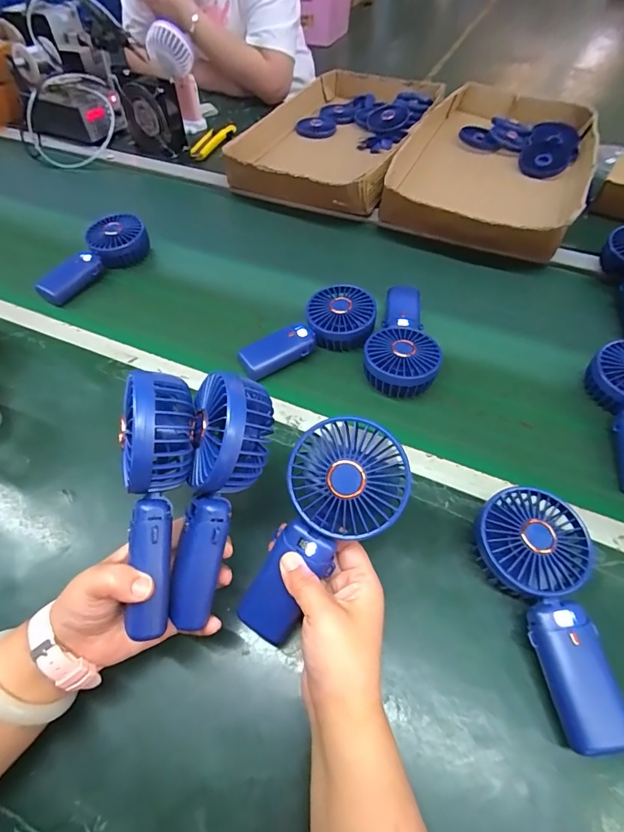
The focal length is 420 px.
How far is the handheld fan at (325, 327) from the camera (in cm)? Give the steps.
Opposite edges: (238, 353), (376, 306)
True size ≈ 18.3 cm
Size in the image = sqrt((376 - 238)^2 + (353 - 306)^2) = 146 px
Distance from the camera = focal length * true size / size in the image = 420 * 18.3 / 146 = 52.6 cm
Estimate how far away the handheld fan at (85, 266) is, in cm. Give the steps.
Opposite edges: (35, 289), (145, 226)
True size ≈ 18.9 cm
Size in the image = sqrt((145 - 35)^2 + (289 - 226)^2) = 127 px
Distance from the camera = focal length * true size / size in the image = 420 * 18.9 / 127 = 62.5 cm
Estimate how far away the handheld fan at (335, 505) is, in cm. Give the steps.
Opposite edges: (398, 442), (237, 615)
True size ≈ 17.7 cm
Size in the image = sqrt((398 - 237)^2 + (615 - 442)^2) = 236 px
Distance from the camera = focal length * true size / size in the image = 420 * 17.7 / 236 = 31.5 cm
